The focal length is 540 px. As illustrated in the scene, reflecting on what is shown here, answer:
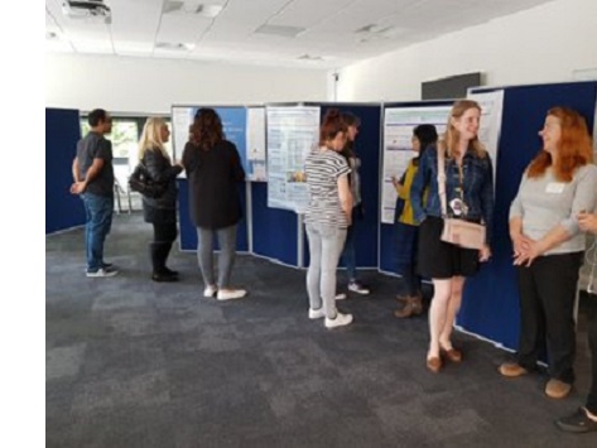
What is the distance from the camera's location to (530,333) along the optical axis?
290 cm

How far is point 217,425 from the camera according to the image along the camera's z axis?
102 inches

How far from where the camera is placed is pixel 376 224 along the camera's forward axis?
5.29 m

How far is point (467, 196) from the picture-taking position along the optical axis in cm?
280

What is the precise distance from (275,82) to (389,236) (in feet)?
21.2

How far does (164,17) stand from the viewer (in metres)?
6.56

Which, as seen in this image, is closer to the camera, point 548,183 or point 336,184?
point 548,183

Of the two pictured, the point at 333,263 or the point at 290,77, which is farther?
the point at 290,77

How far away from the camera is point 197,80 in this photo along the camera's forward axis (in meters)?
10.3

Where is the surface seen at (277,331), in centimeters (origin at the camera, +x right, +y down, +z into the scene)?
(-15, 75, 380)

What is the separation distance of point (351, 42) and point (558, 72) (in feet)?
11.3

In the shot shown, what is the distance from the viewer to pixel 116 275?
5.39m

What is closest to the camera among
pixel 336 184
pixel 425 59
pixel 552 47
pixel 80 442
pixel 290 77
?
pixel 80 442

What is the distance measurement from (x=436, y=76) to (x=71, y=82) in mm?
6203

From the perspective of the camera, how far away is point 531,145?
297 cm

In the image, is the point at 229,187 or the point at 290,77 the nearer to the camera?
the point at 229,187

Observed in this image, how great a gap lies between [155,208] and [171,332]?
139cm

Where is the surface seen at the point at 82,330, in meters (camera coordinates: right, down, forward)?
(-1.49, 0.74, 3.91)

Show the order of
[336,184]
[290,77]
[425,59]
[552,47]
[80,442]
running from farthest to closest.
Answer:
[290,77] > [425,59] > [552,47] > [336,184] > [80,442]

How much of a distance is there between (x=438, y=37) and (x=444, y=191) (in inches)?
204

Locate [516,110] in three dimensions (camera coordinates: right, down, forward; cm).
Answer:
(126, -66, 304)

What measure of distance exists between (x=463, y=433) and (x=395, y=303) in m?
1.96

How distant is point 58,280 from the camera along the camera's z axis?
5243mm
